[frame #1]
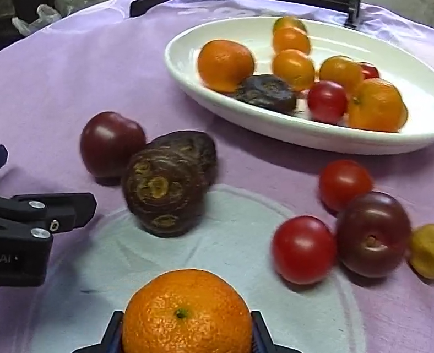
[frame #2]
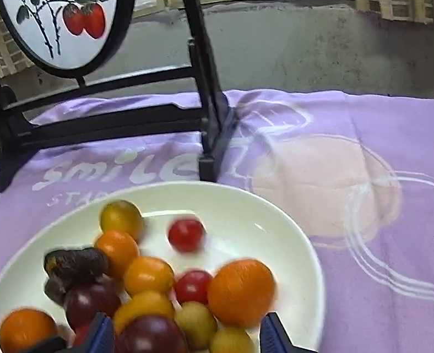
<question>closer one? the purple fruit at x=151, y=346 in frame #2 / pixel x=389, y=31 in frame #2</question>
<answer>The purple fruit at x=151, y=346 in frame #2 is closer to the camera.</answer>
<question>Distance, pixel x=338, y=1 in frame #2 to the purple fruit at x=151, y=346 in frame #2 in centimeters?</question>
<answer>It's about 95.4 cm.</answer>
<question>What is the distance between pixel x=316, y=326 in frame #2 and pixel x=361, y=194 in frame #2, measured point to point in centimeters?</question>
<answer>roughly 16.1 cm</answer>
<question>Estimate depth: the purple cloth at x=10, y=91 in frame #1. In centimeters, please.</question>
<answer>The purple cloth at x=10, y=91 in frame #1 sits about 32.1 cm away.</answer>
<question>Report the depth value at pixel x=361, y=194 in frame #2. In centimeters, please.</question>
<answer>Maybe 29.1 cm.</answer>
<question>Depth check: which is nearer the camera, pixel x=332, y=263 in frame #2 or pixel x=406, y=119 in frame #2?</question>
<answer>Pixel x=332, y=263 in frame #2 is nearer the lens.</answer>
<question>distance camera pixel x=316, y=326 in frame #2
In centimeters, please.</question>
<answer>Roughly 16.6 cm.</answer>
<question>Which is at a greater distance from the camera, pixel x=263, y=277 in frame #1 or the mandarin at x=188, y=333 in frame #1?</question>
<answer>Pixel x=263, y=277 in frame #1, it's more distant.</answer>
